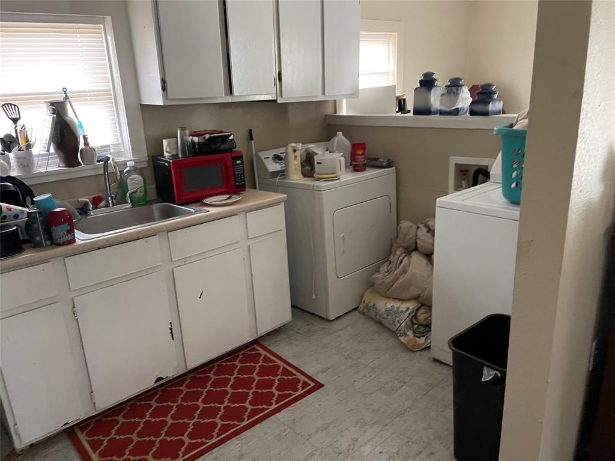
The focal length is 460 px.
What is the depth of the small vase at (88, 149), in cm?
248.5
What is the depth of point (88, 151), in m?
2.44
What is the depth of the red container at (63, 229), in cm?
201.3
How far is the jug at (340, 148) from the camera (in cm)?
351.1
